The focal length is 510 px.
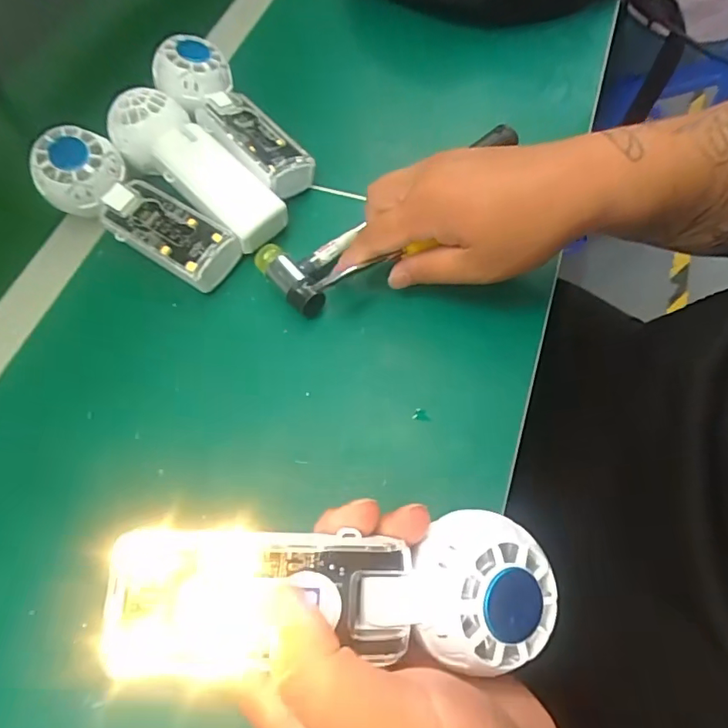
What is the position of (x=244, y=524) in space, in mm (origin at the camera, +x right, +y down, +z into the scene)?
(-70, 94, 298)

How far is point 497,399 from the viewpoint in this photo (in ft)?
1.08

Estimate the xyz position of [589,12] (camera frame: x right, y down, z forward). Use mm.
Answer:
(224, -348, 503)

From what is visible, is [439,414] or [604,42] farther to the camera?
[604,42]

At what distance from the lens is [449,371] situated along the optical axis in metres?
0.34

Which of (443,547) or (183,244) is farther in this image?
(183,244)

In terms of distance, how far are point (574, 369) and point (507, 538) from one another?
0.20 m

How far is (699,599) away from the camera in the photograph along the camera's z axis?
23.3 cm

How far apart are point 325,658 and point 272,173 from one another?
0.33 m

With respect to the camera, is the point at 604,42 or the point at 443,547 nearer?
the point at 443,547

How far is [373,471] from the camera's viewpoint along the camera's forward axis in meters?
0.31

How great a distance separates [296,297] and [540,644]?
24.6 centimetres

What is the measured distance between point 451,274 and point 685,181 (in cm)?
14.0

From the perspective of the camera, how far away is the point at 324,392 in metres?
0.34

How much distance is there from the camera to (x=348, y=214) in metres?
0.48

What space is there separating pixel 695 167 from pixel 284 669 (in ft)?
1.07

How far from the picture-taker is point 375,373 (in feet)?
1.14

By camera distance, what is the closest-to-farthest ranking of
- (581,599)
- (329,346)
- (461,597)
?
(461,597), (581,599), (329,346)

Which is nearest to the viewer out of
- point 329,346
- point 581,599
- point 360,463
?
point 581,599

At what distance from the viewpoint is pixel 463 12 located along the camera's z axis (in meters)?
0.49

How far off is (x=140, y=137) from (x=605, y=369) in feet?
1.27

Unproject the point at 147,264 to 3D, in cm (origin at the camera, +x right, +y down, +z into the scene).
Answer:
(-16.6, -7.6, 39.0)

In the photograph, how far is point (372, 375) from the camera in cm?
34.5
